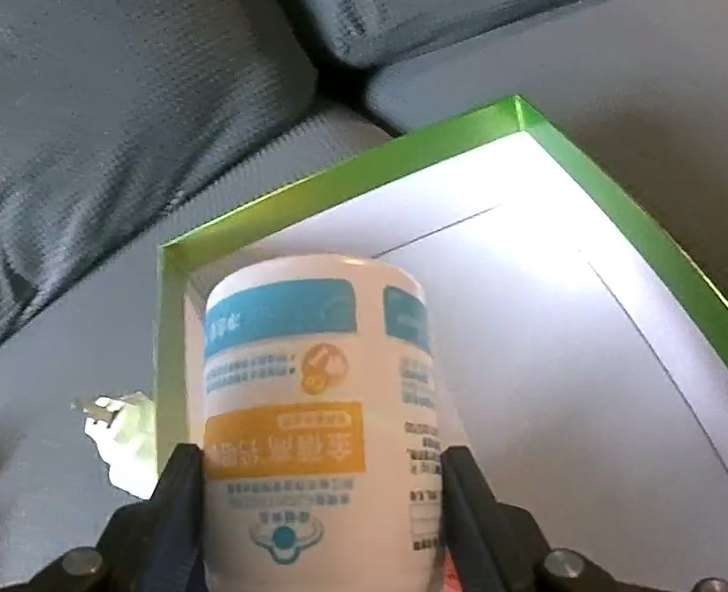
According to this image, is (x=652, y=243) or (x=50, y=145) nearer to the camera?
(x=652, y=243)

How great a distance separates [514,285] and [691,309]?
98 mm

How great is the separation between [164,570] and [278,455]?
30mm

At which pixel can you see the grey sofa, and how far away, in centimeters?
(15, 97), 33.7 centimeters

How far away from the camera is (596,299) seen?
0.768ft

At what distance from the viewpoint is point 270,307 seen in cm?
10.8

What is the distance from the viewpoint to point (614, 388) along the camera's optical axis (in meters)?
0.20

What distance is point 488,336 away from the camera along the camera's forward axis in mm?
243

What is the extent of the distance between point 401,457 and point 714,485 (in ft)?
0.49

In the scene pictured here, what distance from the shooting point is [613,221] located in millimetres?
206

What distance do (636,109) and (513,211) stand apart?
0.14m

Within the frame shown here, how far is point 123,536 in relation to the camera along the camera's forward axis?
0.265 ft

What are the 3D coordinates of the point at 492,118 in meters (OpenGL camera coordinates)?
(0.065, 0.089, -0.258)

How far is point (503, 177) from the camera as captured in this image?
279 mm

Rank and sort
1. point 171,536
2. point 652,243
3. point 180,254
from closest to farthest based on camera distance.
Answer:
point 171,536
point 652,243
point 180,254

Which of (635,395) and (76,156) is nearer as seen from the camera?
(635,395)

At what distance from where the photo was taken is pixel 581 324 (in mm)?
229

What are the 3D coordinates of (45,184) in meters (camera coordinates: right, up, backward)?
(-0.250, 0.092, -0.374)
